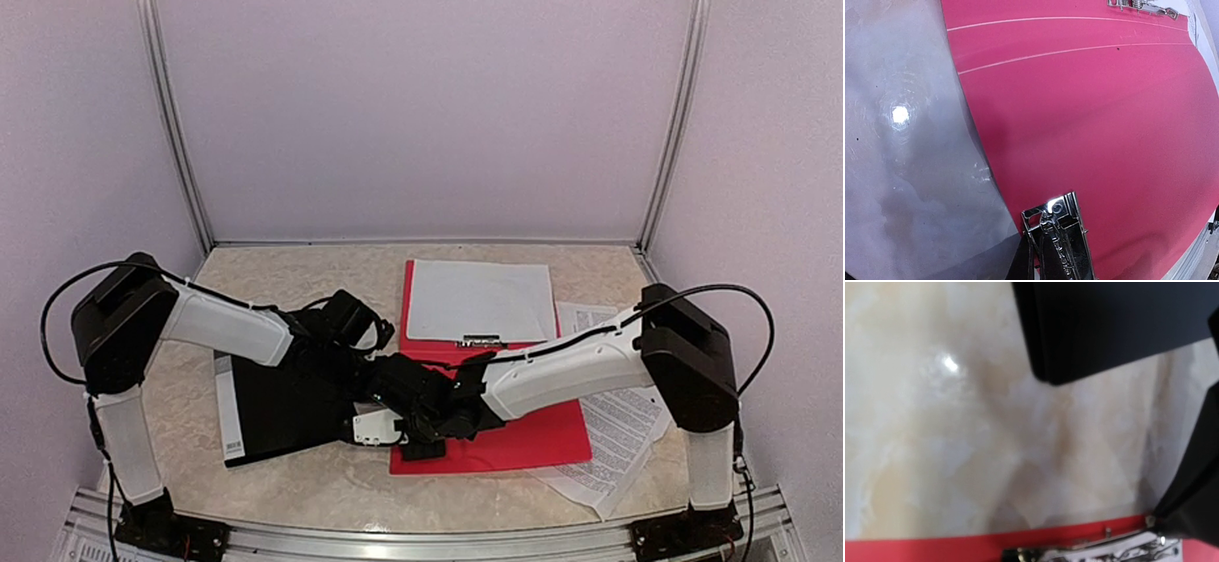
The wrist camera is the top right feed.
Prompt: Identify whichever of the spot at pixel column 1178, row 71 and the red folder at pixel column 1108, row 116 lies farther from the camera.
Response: The spot at pixel column 1178, row 71

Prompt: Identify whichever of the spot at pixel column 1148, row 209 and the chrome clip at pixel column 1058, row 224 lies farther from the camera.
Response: The spot at pixel column 1148, row 209

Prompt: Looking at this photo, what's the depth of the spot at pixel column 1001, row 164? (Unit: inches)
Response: 3.6in

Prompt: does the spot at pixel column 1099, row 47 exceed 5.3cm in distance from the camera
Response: Yep

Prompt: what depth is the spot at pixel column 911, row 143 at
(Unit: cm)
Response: 7.2cm

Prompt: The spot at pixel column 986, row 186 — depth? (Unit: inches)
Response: 3.4in

